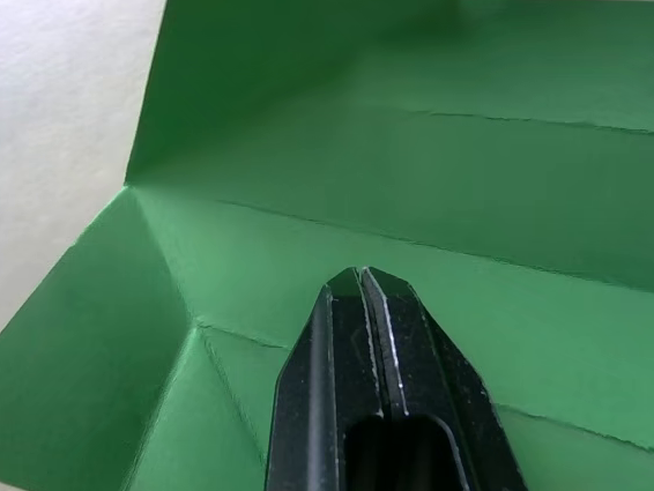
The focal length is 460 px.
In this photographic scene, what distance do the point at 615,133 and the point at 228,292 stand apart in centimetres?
10.5

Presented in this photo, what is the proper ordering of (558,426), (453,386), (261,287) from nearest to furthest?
(453,386) → (558,426) → (261,287)

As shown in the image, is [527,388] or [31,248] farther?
[31,248]

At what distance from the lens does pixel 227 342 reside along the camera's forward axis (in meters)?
0.100

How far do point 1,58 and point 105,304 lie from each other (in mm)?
126

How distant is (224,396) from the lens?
92 mm

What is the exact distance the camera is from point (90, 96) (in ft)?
0.503

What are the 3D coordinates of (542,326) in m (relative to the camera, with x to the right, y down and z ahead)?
(0.046, 0.017, 0.096)

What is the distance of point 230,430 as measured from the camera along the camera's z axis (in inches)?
3.45

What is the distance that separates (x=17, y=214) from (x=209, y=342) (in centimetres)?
7.5

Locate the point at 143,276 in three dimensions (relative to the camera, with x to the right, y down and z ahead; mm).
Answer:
(-43, 7, 107)

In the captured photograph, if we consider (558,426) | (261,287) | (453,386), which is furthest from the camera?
(261,287)

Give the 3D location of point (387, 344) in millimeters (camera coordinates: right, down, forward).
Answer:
(9, 14, 66)

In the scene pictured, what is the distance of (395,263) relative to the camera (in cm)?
10.9

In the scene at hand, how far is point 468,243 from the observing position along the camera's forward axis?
0.110m

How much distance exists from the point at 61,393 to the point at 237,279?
4.3cm

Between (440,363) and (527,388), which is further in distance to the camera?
(527,388)

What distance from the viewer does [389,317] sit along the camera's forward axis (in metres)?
0.071

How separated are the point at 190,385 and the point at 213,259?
31 mm

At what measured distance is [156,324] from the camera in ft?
0.336

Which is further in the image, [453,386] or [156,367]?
[156,367]

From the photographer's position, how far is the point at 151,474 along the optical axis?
0.275 feet

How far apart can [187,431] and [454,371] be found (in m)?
0.054
